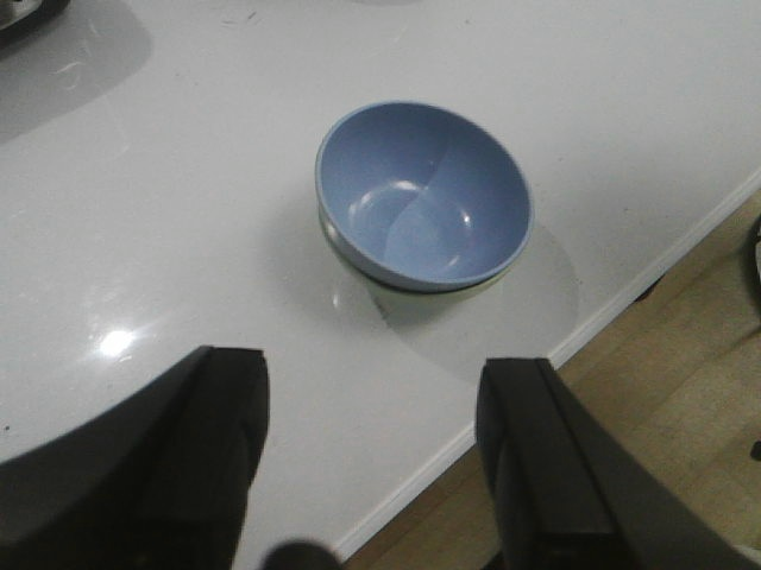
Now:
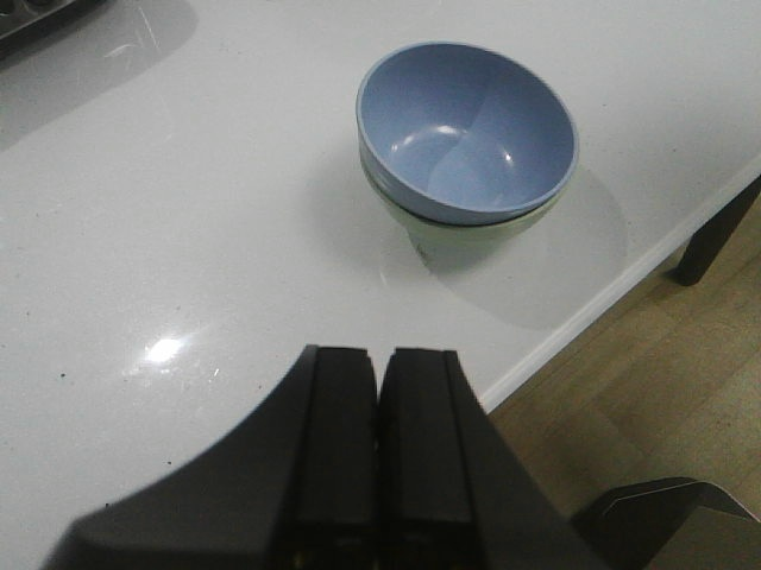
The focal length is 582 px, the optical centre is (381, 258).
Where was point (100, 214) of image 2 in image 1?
[47, 255]
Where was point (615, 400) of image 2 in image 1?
hidden
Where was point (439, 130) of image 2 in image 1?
[398, 185]
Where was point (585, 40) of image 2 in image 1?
[545, 91]
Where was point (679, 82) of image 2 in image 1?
[633, 139]
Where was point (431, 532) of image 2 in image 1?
on the gripper
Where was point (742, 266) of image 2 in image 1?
[689, 283]
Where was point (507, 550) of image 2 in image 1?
on the gripper
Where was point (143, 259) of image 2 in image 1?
[92, 306]
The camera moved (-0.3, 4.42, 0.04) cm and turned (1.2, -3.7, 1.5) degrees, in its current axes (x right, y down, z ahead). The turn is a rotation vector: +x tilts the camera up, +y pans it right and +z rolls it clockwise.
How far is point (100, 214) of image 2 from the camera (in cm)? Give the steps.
Match in image 1: (47, 255)
Lens distortion: small
Corrected for the turn = (47, 255) rotated by (-1.2, 3.7, -1.5) degrees = (95, 275)
Disparity in y = 275 - 214 = 61 px
Pixels from centre = 275 - 258 = 17 px
Depth = (focal length * move down - pixels from centre * move ahead) / disparity = (582 * 4.42 - 17 * 0.04) / 61 = (2572.44 - 0.68) / 61 = 2571.76 / 61 = 42.2 cm
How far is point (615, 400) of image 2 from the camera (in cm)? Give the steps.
Match in image 1: hidden, so can't triangulate
Depth ≈ 107.3 cm
